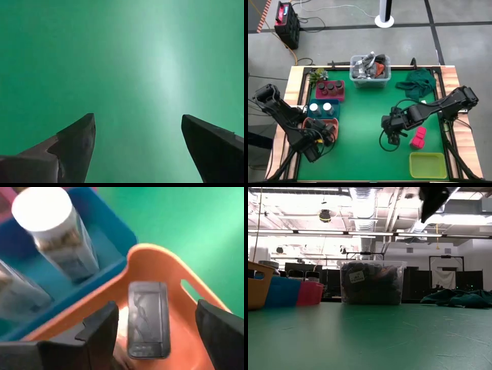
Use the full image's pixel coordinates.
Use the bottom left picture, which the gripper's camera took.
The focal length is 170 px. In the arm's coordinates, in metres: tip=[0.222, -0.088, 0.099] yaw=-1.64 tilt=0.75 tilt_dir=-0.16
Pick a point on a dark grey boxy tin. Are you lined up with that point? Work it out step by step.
Dark grey boxy tin: at (148, 319)
Spot straight below the gripper: (154, 311)
Gap right in the picture ≈ -0.005 m
Gap up in the picture ≈ -0.006 m
Picture right, in the arm's axes = (cos(yaw), sin(yaw)) = (cos(-1.64), sin(-1.64)) = (-0.069, -0.998)
Picture up, in the arm's axes = (-sin(yaw), cos(yaw)) = (0.998, -0.069)
Move = gap right × picture right + gap up × picture up = -0.005 × (-0.069, -0.998) + (-0.006) × (0.998, -0.069) = (-0.006, 0.005) m
New position = tip + move = (0.222, -0.088) + (-0.006, 0.005) = (0.216, -0.083) m
Distance to move = √((-0.006)² + 0.005²) = 0.008 m
Lined up (within 0.02 m)? 0.008 < 0.02, so yes
